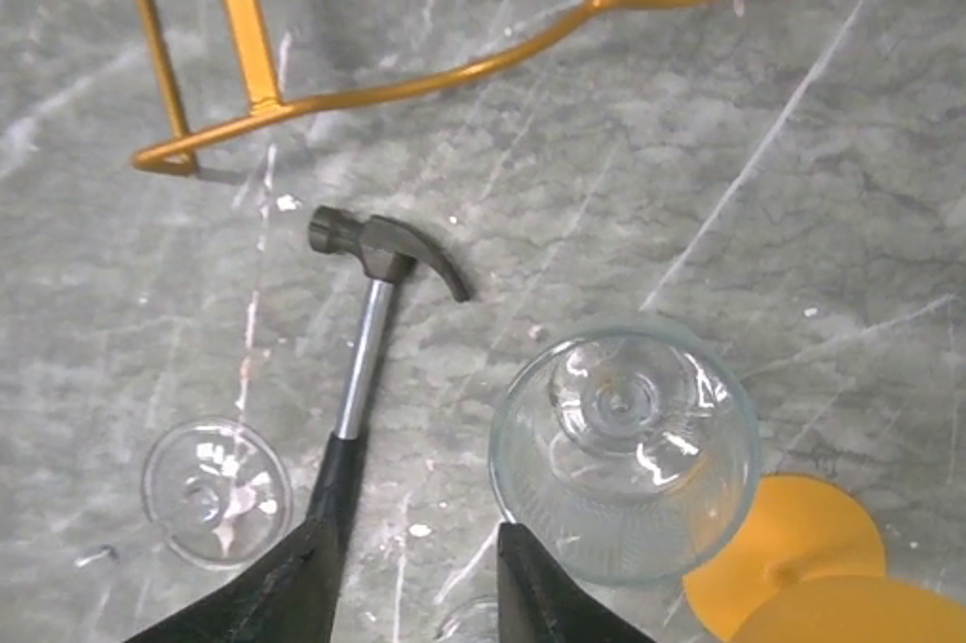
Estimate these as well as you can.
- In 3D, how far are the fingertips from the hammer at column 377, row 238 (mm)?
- approx 183 mm
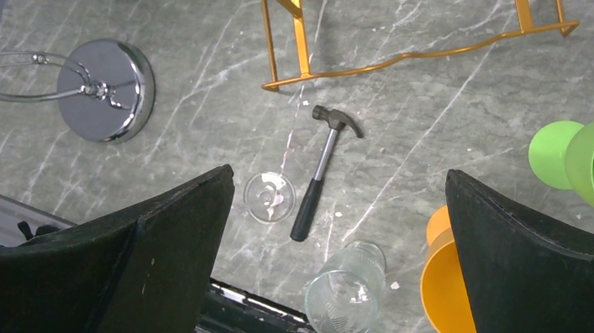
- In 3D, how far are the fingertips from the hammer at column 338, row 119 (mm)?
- approx 284 mm
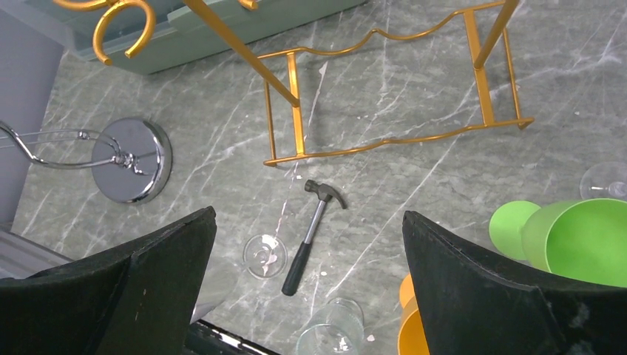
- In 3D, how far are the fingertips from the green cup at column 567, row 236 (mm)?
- approx 315 mm
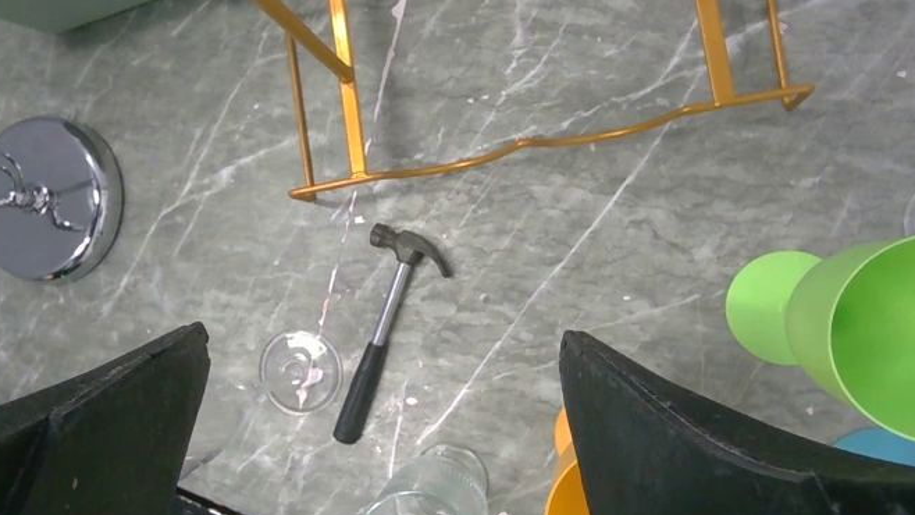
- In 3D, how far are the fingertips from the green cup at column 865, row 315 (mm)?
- approx 303 mm
